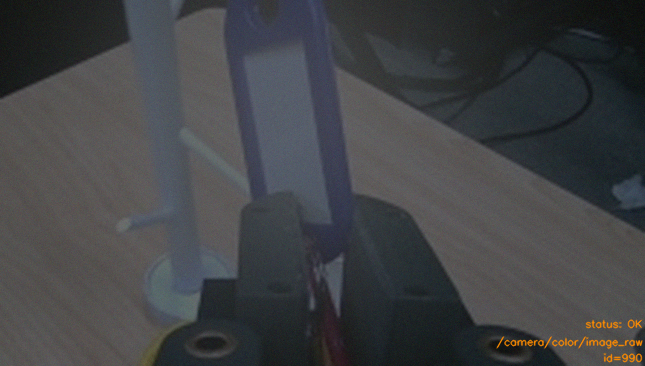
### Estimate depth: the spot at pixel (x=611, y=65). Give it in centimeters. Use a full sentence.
The picture puts the spot at pixel (x=611, y=65) at a depth of 185.1 cm.

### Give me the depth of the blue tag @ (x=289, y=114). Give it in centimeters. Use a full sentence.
The distance between the camera and the blue tag @ (x=289, y=114) comes out to 11.7 cm.

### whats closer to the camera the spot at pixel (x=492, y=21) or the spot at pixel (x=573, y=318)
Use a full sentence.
Between the spot at pixel (x=492, y=21) and the spot at pixel (x=573, y=318), the lens is nearest to the spot at pixel (x=573, y=318).

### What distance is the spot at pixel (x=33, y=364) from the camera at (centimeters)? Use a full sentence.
As far as I can tell, the spot at pixel (x=33, y=364) is 36.7 cm from the camera.

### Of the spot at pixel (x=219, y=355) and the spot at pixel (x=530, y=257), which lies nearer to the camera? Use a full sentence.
Weighing the spot at pixel (x=219, y=355) against the spot at pixel (x=530, y=257) for camera distance, the nearer is the spot at pixel (x=219, y=355).

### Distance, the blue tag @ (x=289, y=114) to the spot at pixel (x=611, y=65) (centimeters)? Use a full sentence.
The actual distance between the blue tag @ (x=289, y=114) and the spot at pixel (x=611, y=65) is close to 193.7 cm.

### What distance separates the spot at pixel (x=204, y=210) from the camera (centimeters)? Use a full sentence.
The range from the camera to the spot at pixel (x=204, y=210) is 47.3 cm.

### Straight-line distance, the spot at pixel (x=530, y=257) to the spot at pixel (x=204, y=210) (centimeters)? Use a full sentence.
In the real scene, the spot at pixel (x=530, y=257) and the spot at pixel (x=204, y=210) are separated by 23.6 cm, point to point.

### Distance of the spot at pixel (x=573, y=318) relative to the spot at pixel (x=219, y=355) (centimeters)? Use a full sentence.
The distance of the spot at pixel (x=219, y=355) from the spot at pixel (x=573, y=318) is about 39.0 cm.

